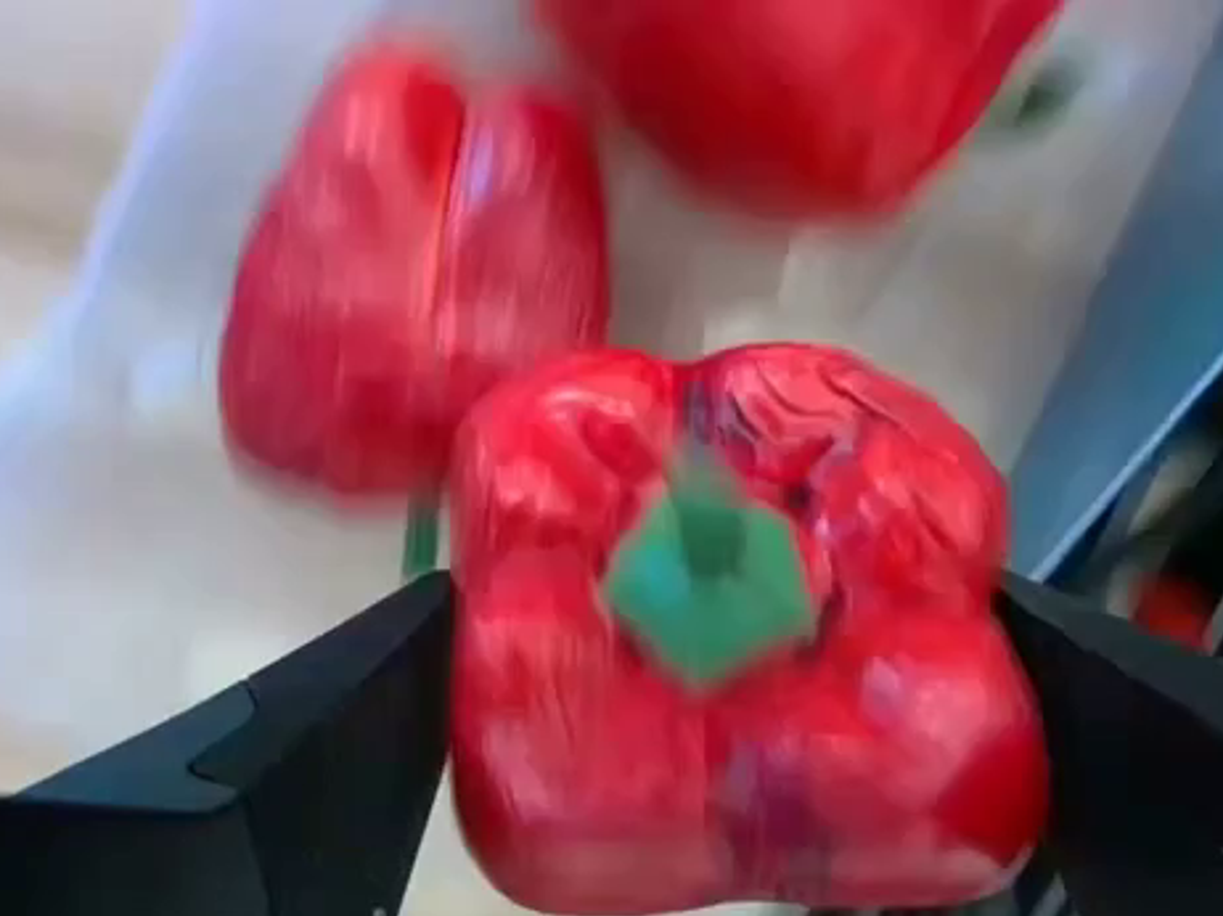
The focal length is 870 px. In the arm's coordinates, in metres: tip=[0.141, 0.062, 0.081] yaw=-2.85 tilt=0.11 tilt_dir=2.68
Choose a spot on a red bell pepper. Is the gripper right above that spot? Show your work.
Red bell pepper: at (739, 636)
Where the gripper would land: (737, 622)
Gap right in the picture ≈ -0.004 m
Gap up in the picture ≈ 0.012 m
Picture right, in the arm's axes = (cos(yaw), sin(yaw)) = (cos(-2.85), sin(-2.85)) = (-0.958, -0.287)
Picture up, in the arm's axes = (-sin(yaw), cos(yaw)) = (0.287, -0.958)
Move = gap right × picture right + gap up × picture up = -0.004 × (-0.958, -0.287) + 0.012 × (0.287, -0.958) = (0.007, -0.010) m
Goal = tip + move = (0.141, 0.062) + (0.007, -0.010) = (0.148, 0.052) m
Length of the move = √(0.007² + (-0.010)²) = 0.012 m
Lined up (within 0.02 m)? 0.012 < 0.02, so yes
